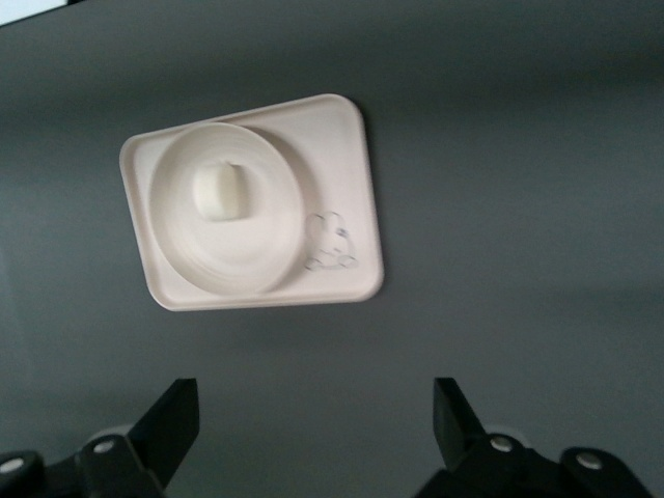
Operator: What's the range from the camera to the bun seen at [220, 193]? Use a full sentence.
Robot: The camera sees the bun seen at [220, 193] at a depth of 0.459 m.
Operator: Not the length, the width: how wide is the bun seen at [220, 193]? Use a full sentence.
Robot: The bun seen at [220, 193] is approximately 0.060 m in width.
